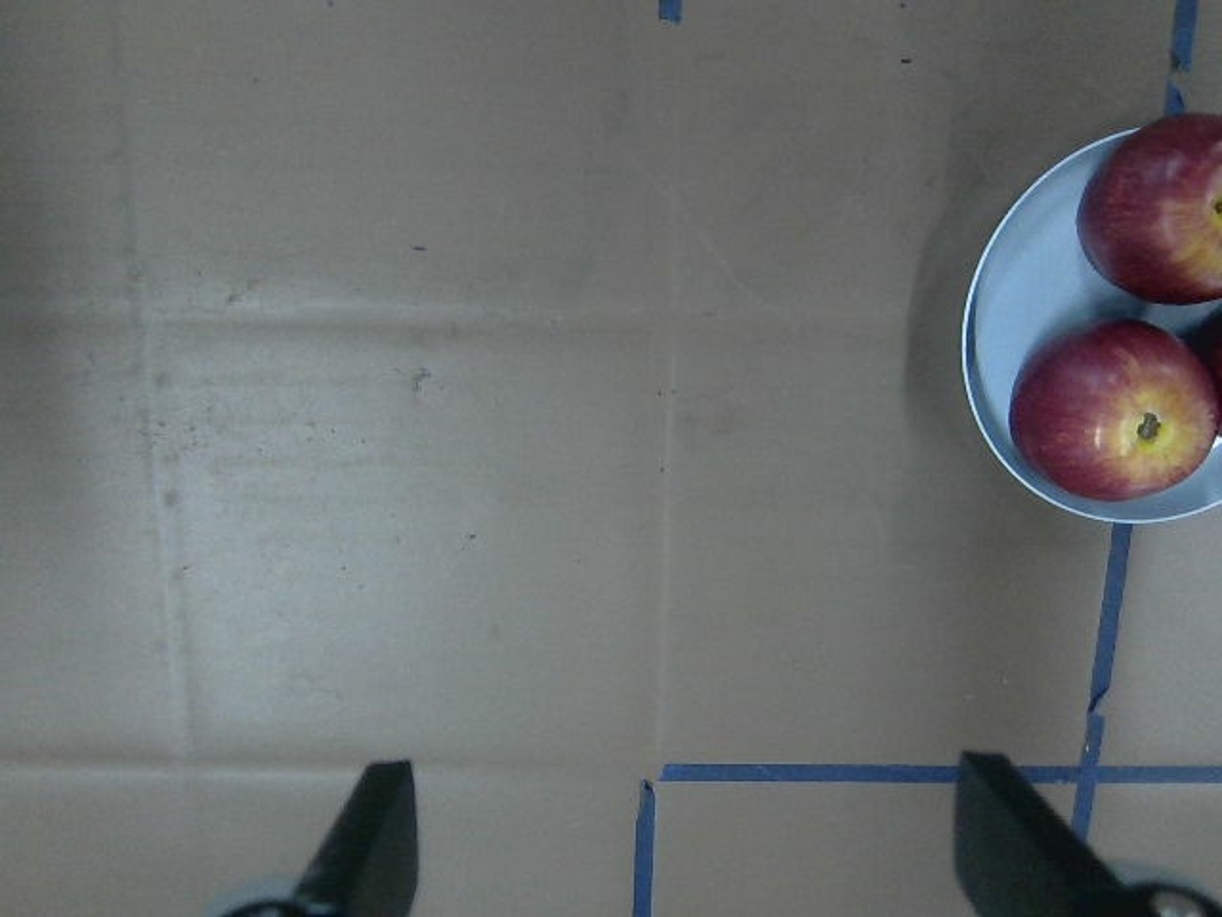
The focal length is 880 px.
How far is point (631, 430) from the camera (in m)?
0.433
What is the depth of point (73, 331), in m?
0.418
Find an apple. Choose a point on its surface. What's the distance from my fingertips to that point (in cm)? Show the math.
Where the fingertips would meet: at (682, 784), depth: about 16.0 cm
Apple: at (1114, 405), depth: about 36.4 cm
Forward = object depth - fingertip depth = 36.4 - 16.0 = 20.4 cm
Right of the fingertips: about 19.2 cm
Down from the fingertips: about -7.9 cm
Distance = sqrt(forward^2 + right^2 + down^2) = sqrt(20.4^2 + 19.2^2 + (-7.9)^2) = 29.1 cm
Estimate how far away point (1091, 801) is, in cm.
47.7
